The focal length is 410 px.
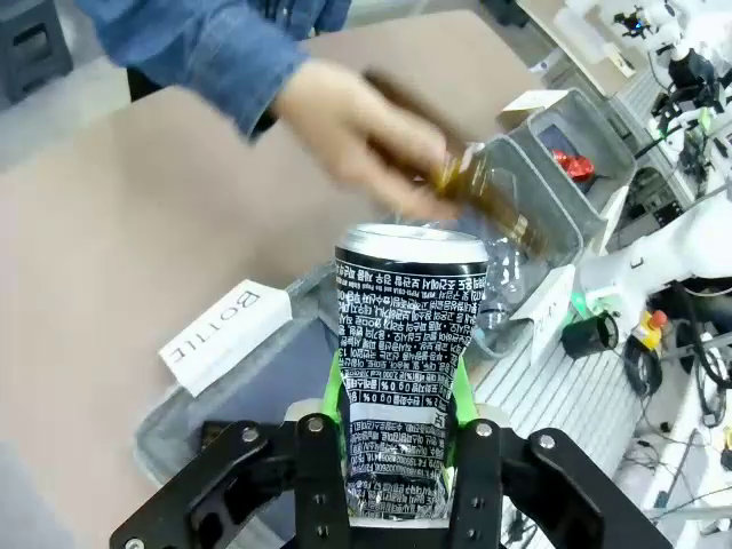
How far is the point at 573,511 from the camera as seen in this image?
3.25 inches

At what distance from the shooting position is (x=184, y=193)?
501 mm

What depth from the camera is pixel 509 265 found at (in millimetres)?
570

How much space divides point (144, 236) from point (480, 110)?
26.00 inches

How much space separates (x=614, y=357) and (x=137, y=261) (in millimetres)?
812

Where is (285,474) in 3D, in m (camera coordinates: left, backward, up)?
(0.024, -0.103, -0.048)

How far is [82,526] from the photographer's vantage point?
310 millimetres

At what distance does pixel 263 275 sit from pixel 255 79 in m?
0.290

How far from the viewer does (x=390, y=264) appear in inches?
4.16

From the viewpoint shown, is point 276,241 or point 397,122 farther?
point 276,241

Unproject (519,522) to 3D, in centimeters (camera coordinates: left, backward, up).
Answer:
(-20.1, -48.9, -31.3)

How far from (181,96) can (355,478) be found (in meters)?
0.639

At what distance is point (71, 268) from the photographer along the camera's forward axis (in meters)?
0.411

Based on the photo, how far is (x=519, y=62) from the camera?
896 millimetres

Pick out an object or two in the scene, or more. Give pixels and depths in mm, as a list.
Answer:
- black can (407, 365): 116 mm

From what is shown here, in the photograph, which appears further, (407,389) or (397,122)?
(397,122)

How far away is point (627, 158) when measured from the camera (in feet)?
2.436

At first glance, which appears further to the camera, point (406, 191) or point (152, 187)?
point (152, 187)
